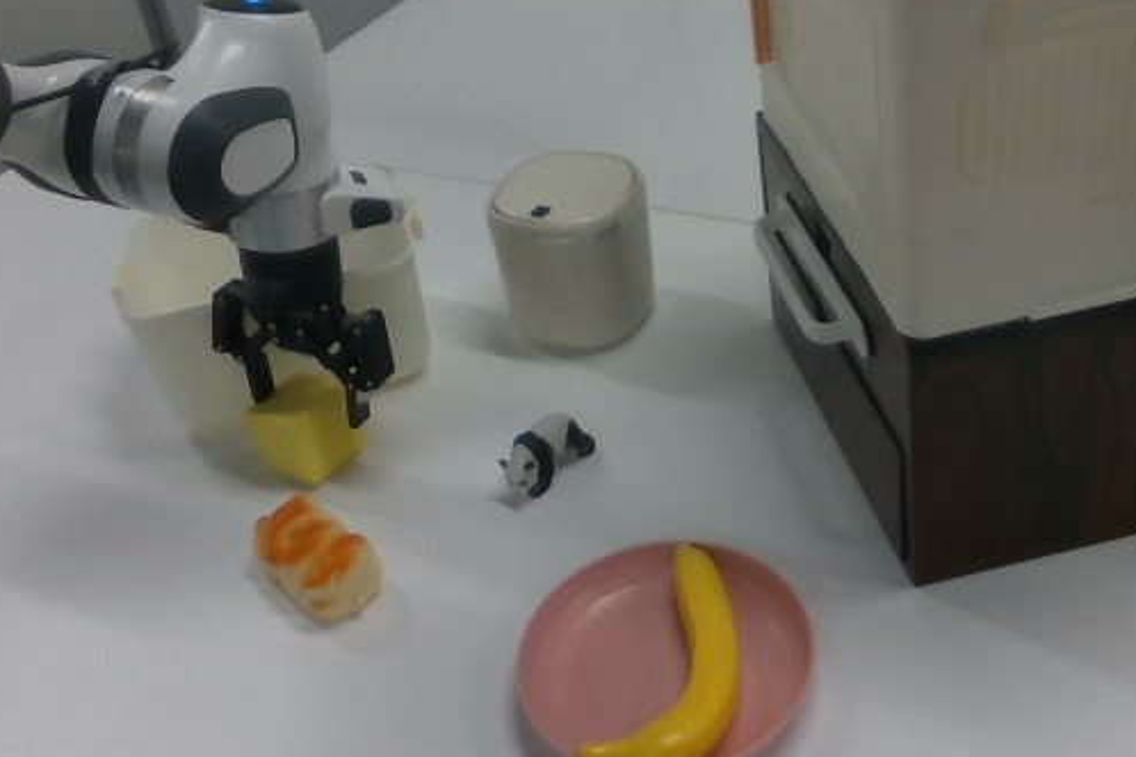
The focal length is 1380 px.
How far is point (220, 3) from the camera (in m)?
0.946
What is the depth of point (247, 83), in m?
0.926
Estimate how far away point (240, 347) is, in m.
1.124
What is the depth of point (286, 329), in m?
1.088
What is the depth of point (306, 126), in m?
0.982
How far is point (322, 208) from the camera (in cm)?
101.4
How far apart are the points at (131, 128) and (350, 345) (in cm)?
27.4
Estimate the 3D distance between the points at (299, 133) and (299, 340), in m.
0.181
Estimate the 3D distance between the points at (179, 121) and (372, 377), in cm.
27.5
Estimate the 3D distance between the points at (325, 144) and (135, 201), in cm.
15.0
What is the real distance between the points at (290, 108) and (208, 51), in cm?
6.9
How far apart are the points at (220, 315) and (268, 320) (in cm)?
5.3
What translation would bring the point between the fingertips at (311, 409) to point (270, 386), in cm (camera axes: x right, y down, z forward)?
-3.8, -1.7, 1.7
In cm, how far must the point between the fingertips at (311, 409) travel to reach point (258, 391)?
4.6
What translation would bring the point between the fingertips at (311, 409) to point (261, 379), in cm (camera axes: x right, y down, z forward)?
-4.2, -2.4, 0.2
